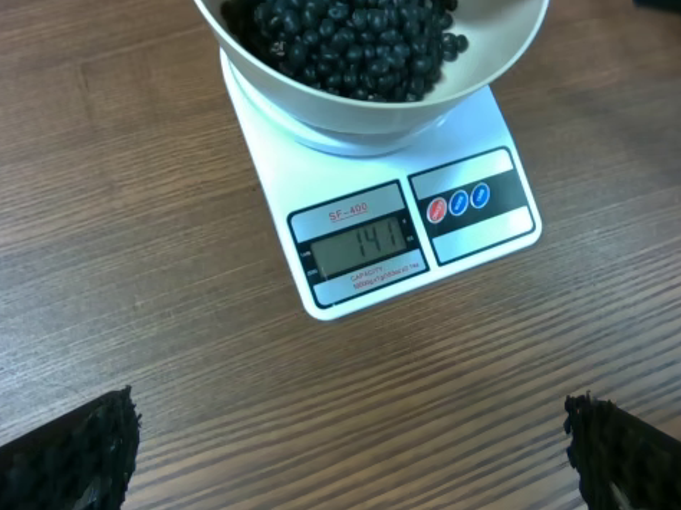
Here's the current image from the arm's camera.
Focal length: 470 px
### The bowl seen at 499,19: offset from the fingertips, in the hand frame in cm?
Measured from the fingertips in the gripper frame, the bowl lies 7.0 cm right, 7.6 cm up and 20.1 cm forward.

### Along the tool's pointing axis, how far past the tip is the display in cm?
The gripper's remaining advance to be level with the display is 16.8 cm.

### Test item: indicate whether the small red label seen at 438,204 is located left or right of the gripper.
The side of the gripper that the small red label seen at 438,204 is on is the right.

### Relative to the TCP, is the scale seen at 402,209 off to the right?
Yep

### Is the display left or right of the gripper, and by how much in cm?
Taken left-right from the claw, the display is located 0.2 cm right.

### Would moving the gripper 8 cm in its pointing direction leave it still before the small red label seen at 438,204?
Yep

